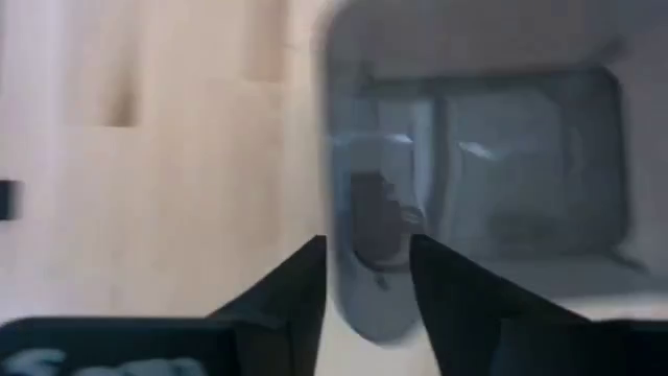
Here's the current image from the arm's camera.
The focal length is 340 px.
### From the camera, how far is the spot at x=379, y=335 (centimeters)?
22 cm

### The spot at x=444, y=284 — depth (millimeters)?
79 mm

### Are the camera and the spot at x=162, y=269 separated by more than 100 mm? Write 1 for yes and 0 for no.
1

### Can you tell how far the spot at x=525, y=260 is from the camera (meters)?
0.22 m

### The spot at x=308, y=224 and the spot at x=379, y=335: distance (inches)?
3 in

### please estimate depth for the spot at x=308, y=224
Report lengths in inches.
9 in

